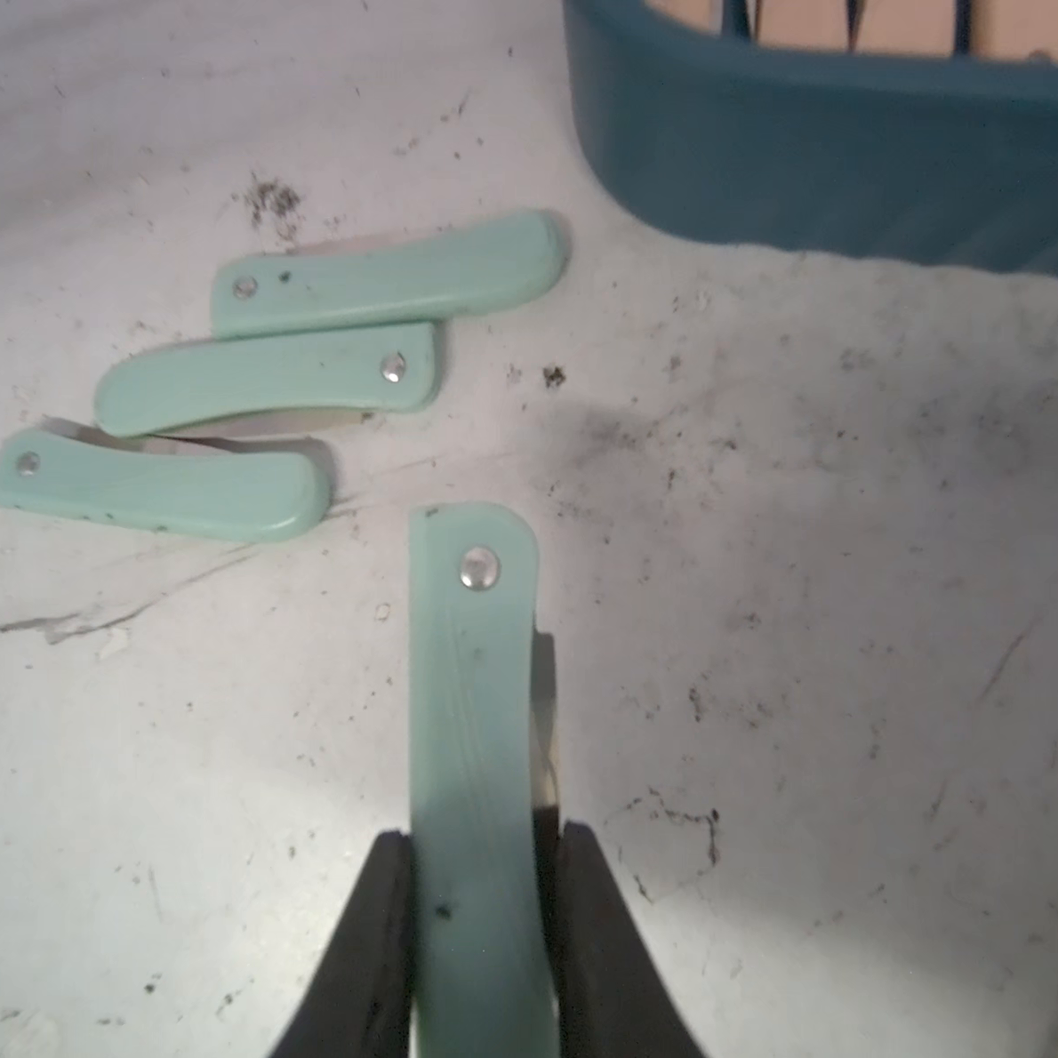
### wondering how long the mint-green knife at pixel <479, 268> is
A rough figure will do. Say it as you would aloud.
four inches

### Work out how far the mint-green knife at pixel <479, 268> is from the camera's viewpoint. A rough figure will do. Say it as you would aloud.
six inches

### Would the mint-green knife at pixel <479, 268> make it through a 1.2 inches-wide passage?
yes

